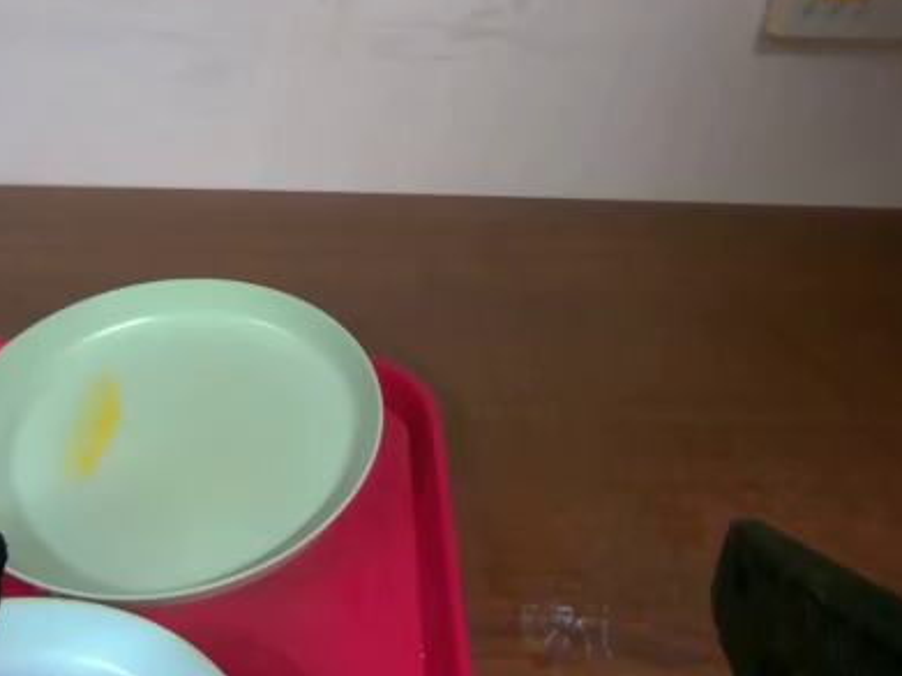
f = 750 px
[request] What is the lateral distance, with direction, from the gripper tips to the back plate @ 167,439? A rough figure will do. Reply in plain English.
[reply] Should be 9 cm to the left.
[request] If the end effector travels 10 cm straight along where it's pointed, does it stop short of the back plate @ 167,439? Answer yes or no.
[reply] Yes.
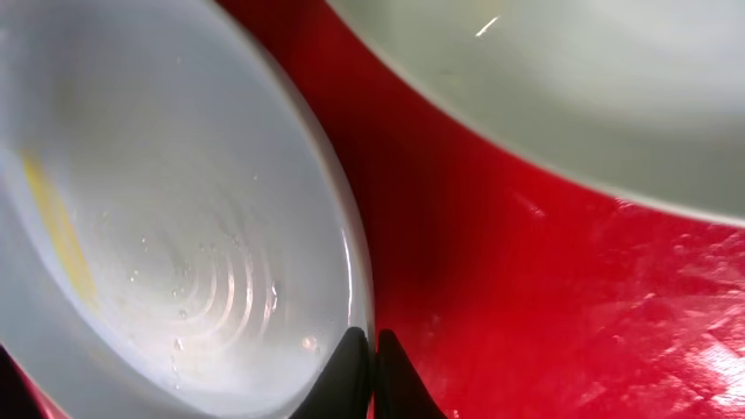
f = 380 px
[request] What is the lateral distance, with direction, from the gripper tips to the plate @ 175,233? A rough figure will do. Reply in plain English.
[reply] Should be 6 cm to the left.
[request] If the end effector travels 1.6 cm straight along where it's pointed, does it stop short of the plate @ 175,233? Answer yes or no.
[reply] Yes.
